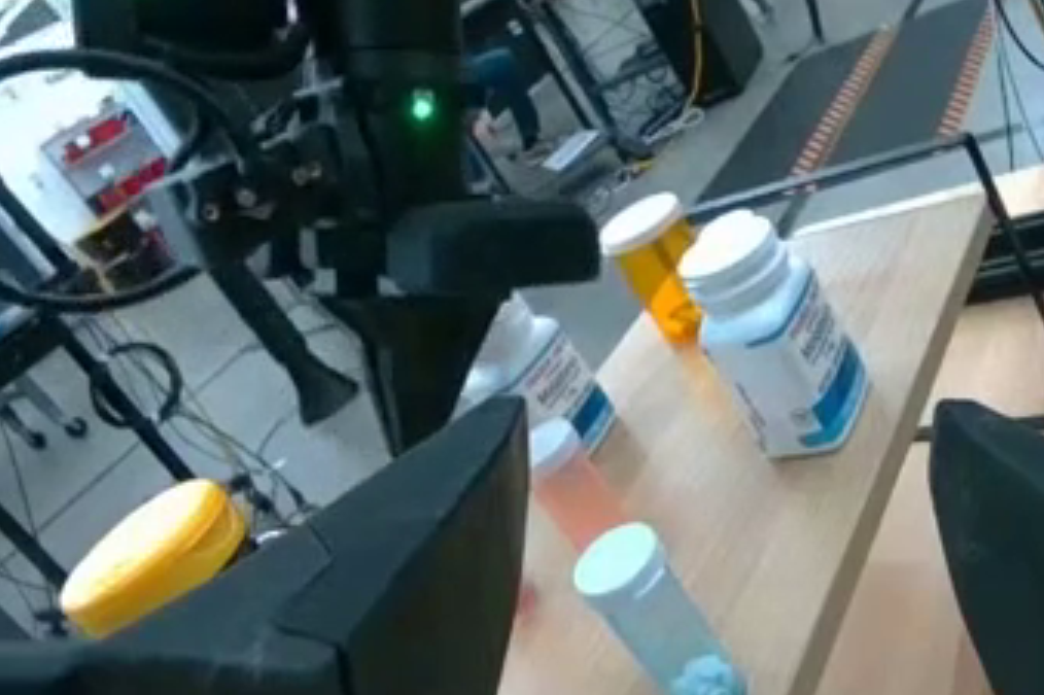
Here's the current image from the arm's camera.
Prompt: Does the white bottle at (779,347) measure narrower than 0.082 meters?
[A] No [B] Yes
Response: [B] Yes

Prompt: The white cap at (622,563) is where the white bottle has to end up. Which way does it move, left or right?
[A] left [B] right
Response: [A] left

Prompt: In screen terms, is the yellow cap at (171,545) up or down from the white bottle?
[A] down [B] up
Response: [A] down

